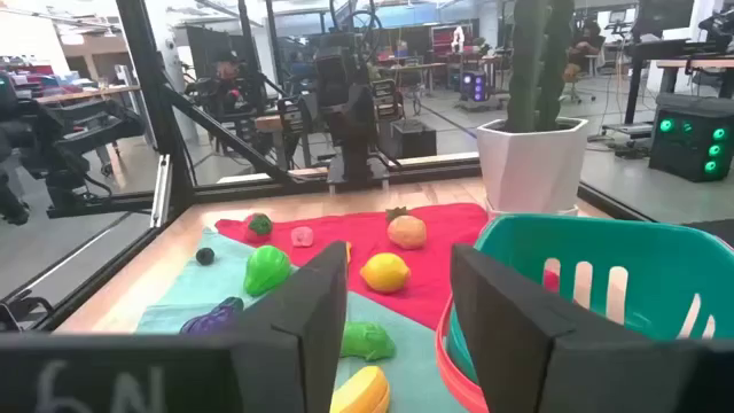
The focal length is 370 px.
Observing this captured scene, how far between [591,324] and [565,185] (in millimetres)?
486

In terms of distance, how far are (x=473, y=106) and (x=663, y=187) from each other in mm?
2252

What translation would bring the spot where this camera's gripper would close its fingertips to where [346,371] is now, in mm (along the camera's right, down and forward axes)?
(-28, 118, 200)

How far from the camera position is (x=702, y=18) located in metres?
3.104

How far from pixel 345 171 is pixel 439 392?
0.532 m

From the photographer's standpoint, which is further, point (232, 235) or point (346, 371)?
point (232, 235)

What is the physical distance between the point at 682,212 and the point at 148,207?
290.6 centimetres

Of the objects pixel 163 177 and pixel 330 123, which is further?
pixel 163 177

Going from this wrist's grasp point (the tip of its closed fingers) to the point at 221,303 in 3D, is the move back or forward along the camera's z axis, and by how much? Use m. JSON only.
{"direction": "forward", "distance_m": 0.271}

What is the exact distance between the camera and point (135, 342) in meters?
0.036

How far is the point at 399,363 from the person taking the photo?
0.312 metres

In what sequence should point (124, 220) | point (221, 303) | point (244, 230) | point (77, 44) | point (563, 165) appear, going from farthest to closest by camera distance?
point (77, 44) > point (124, 220) > point (244, 230) > point (563, 165) > point (221, 303)

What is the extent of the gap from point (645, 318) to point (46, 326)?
2.005 ft

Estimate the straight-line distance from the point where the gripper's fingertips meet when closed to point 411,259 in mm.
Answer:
373

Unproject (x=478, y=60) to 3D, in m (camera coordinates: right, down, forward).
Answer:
(1.302, -1.715, 4.365)

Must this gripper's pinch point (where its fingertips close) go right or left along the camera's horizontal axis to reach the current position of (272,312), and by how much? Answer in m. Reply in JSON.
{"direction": "left", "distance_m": 0.028}

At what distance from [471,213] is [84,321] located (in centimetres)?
52.7

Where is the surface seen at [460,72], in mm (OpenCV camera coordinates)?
(1087, -1567, 4369)

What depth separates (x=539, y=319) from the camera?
0.215 ft

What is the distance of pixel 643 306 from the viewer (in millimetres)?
326

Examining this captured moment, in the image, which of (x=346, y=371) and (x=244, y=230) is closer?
(x=346, y=371)

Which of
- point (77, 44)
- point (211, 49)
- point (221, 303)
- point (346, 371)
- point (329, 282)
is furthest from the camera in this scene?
point (77, 44)

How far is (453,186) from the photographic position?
28.82 inches

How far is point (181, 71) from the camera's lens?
75.7 cm

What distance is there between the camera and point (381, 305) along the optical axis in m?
0.387

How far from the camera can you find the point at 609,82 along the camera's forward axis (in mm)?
3877

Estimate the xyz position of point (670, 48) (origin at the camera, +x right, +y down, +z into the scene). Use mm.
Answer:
(2590, -1350, 3166)
